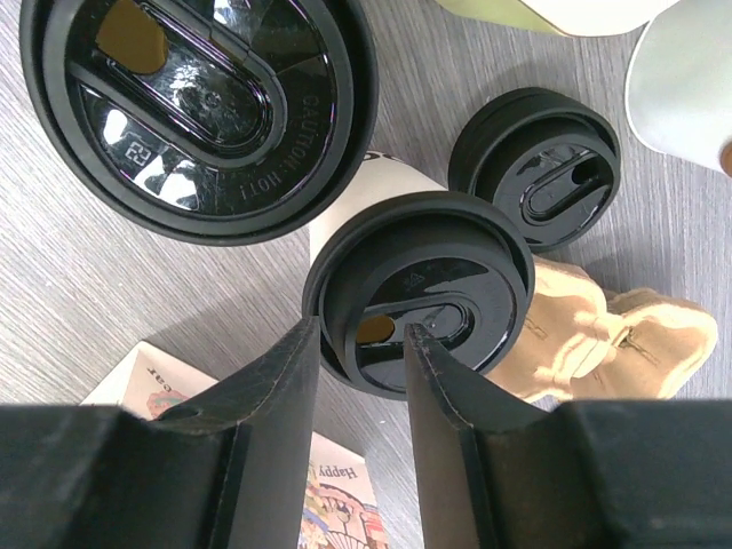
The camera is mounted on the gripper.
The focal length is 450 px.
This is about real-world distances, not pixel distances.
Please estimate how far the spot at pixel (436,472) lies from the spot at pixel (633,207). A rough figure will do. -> Measured in 3D, the distance from the spot at pixel (436,472) to the spot at pixel (633,207) is 0.30 m.
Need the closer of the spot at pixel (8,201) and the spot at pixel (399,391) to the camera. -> Measured from the camera, the closer of the spot at pixel (8,201) and the spot at pixel (399,391) is the spot at pixel (399,391).
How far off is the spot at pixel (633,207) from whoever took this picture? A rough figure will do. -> From where the picture was taken, the spot at pixel (633,207) is about 0.31 m away.
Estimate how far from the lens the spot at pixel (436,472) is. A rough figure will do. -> The estimated depth of the spot at pixel (436,472) from the camera is 0.08 m.
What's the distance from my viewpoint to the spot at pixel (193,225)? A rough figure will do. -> Looking through the camera, the spot at pixel (193,225) is about 0.12 m away.
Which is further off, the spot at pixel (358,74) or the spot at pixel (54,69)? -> From the camera's viewpoint, the farther of the spot at pixel (358,74) and the spot at pixel (54,69) is the spot at pixel (358,74).
